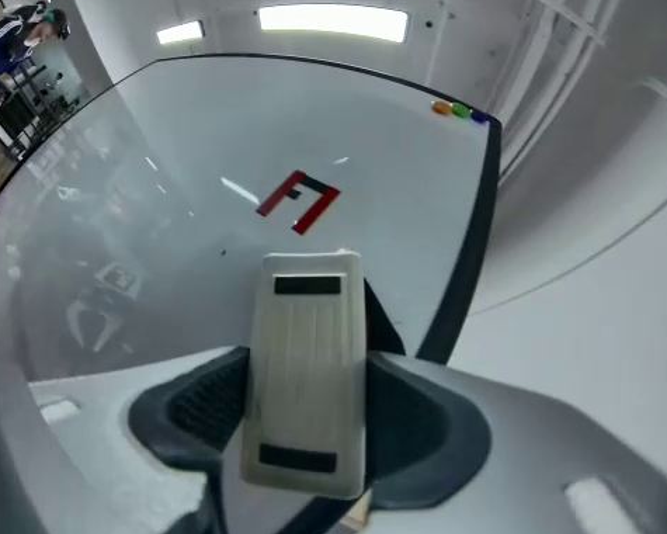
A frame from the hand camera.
- What's the z-distance of the point at (485,225) from the camera? No need to be exact. Reply in plain English.
- Roughly 7 in.
- what is distance of the eraser at (308,350) to the camera
No need to be exact. Reply in plain English.
- Maybe 4 in.
- hey which is further back, the point at (384,266) or the point at (420,189)
Reply in plain English.
- Looks like the point at (420,189).
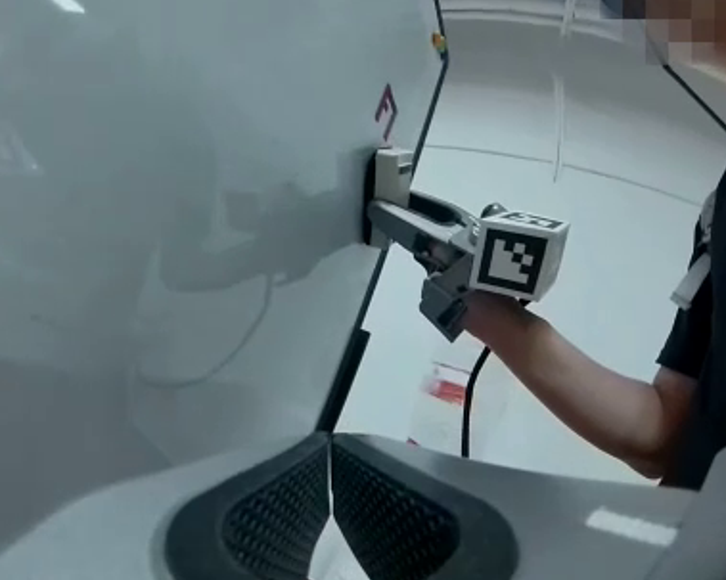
- What's the z-distance of the eraser at (391,178) from the camera? No need to be exact. Reply in plain English.
- Roughly 12 in.
- what is distance of the point at (173,52) to the camera
No need to be exact. Reply in plain English.
- Maybe 4 in.
- hey which is further back, the point at (583,448) or the point at (525,224)
Reply in plain English.
- Looks like the point at (583,448).
